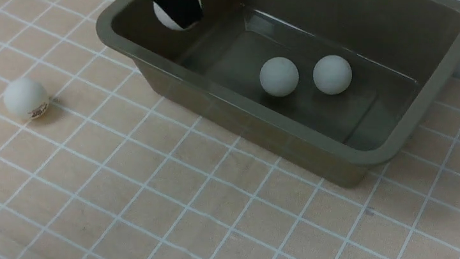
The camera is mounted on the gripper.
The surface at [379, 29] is forty millimetres above the tabletop.
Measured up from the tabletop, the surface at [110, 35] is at ninety millimetres.
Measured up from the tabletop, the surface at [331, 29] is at seventeen millimetres.
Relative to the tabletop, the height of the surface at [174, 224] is zero millimetres.
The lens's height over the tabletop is four hundred fifty-four millimetres.
